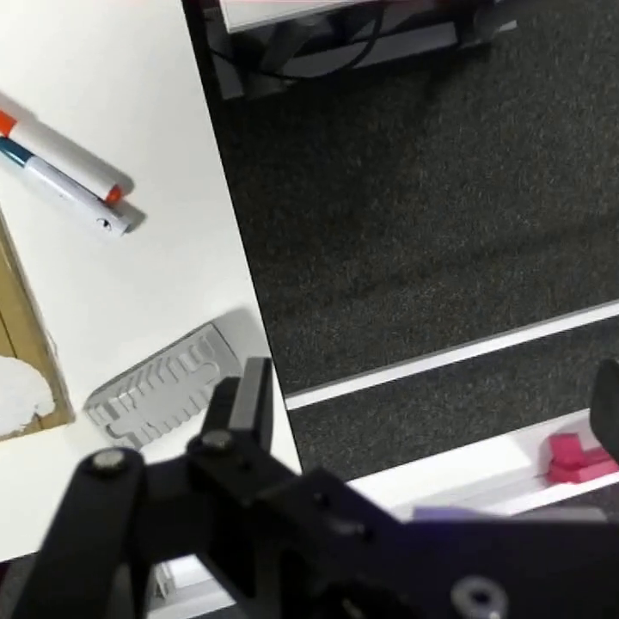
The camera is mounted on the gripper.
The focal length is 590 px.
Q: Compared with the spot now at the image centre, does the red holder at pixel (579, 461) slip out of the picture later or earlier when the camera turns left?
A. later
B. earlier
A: B
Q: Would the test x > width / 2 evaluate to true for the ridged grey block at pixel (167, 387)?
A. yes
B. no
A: B
